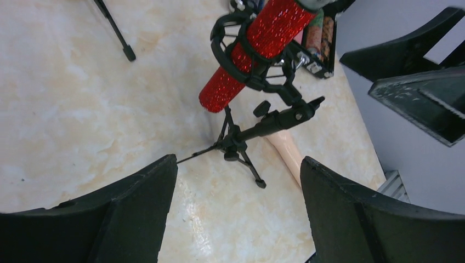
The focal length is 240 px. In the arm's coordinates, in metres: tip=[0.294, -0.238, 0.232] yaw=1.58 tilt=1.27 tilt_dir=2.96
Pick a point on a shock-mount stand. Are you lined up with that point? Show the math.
Shock-mount stand: at (278, 120)
Going straight down, the gripper lands at: (150, 191)
Offset right in the picture ≈ 0.085 m
Offset up in the picture ≈ 0.065 m
Picture right, in the arm's axes = (cos(yaw), sin(yaw)) = (cos(1.58), sin(1.58)) = (-0.009, 1.000)
Picture up, in the arm's axes = (-sin(yaw), cos(yaw)) = (-1.000, -0.009)
Move = offset right * picture right + offset up * picture up = 0.085 * (-0.009, 1.000) + 0.065 * (-1.000, -0.009) = (-0.066, 0.084) m
Goal = tip + move = (0.294, -0.238) + (-0.066, 0.084) = (0.228, -0.154) m
Distance to move = sqrt((-0.066)^2 + 0.084^2) = 0.107 m
Lined up (within 0.02 m)? 0.107 >= 0.02, so no
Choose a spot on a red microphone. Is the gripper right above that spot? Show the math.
Red microphone: at (283, 18)
Going straight down, the gripper lands at: (150, 191)
Offset right in the picture ≈ 0.034 m
Offset up in the picture ≈ 0.121 m
Picture right, in the arm's axes = (cos(yaw), sin(yaw)) = (cos(1.58), sin(1.58)) = (-0.009, 1.000)
Picture up, in the arm's axes = (-sin(yaw), cos(yaw)) = (-1.000, -0.009)
Move = offset right * picture right + offset up * picture up = 0.034 * (-0.009, 1.000) + 0.121 * (-1.000, -0.009) = (-0.121, 0.033) m
Goal = tip + move = (0.294, -0.238) + (-0.121, 0.033) = (0.173, -0.205) m
Distance to move = sqrt((-0.121)^2 + 0.033^2) = 0.125 m
Lined up (within 0.02 m)? 0.125 >= 0.02, so no
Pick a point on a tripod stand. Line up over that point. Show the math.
Tripod stand: at (128, 51)
Going straight down, the gripper lands at: (150, 191)
Offset right in the picture ≈ -0.060 m
Offset up in the picture ≈ 0.188 m
Picture right, in the arm's axes = (cos(yaw), sin(yaw)) = (cos(1.58), sin(1.58)) = (-0.009, 1.000)
Picture up, in the arm's axes = (-sin(yaw), cos(yaw)) = (-1.000, -0.009)
Move = offset right * picture right + offset up * picture up = -0.060 * (-0.009, 1.000) + 0.188 * (-1.000, -0.009) = (-0.187, -0.062) m
Goal = tip + move = (0.294, -0.238) + (-0.187, -0.062) = (0.107, -0.300) m
Distance to move = sqrt((-0.187)^2 + (-0.062)^2) = 0.197 m
Lined up to begin with (within 0.02 m)? 0.197 >= 0.02, so no
